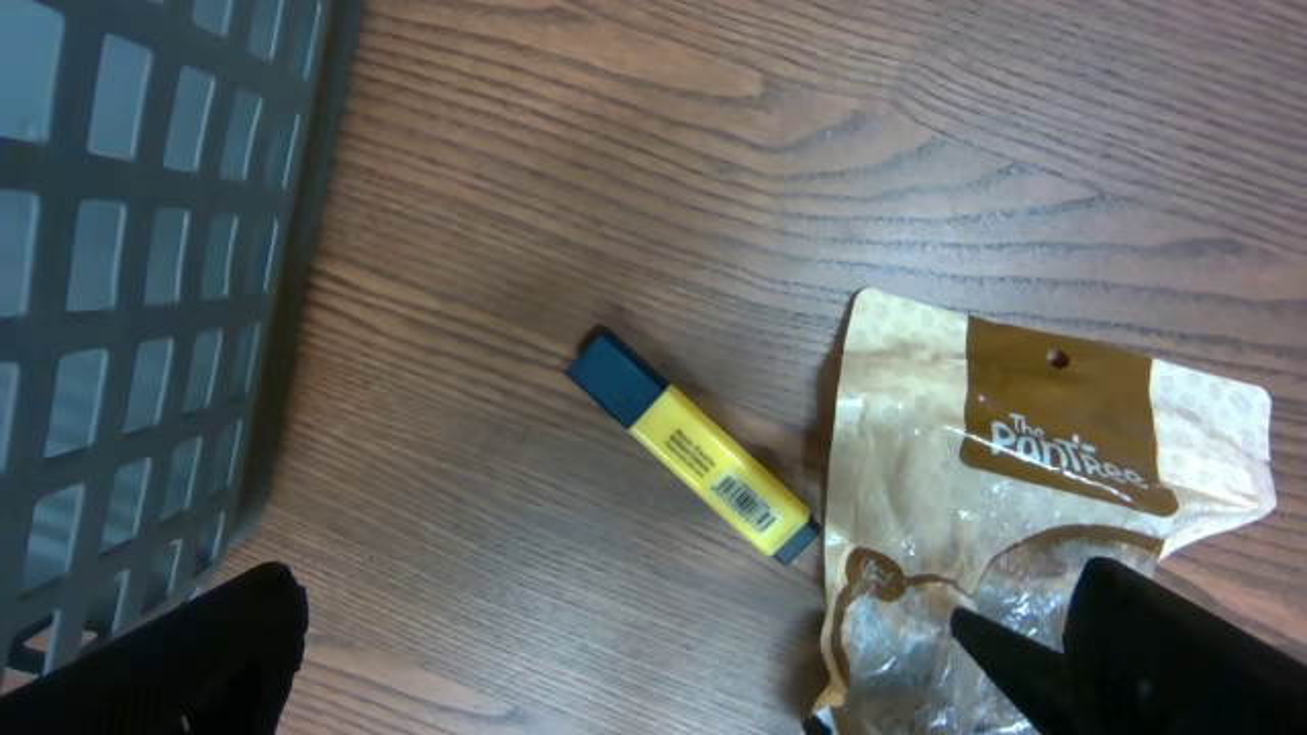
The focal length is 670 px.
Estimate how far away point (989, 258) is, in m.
0.25
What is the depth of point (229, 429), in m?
0.23
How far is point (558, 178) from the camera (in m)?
0.26
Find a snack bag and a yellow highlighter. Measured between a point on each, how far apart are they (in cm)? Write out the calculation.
Snack bag: at (1042, 450), depth ~ 22.3 cm
Yellow highlighter: at (615, 376), depth ~ 25.1 cm
Difference across the image ~ 14.8 cm
Depth difference = 25.1 - 22.3 = 2.8 cm
Straight-line distance = sqrt(difference across the image**2 + depth difference**2) = sqrt(14.8**2 + 2.8**2) = 15.1 cm
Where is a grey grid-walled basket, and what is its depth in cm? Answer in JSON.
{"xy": [170, 94], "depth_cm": 15.6}
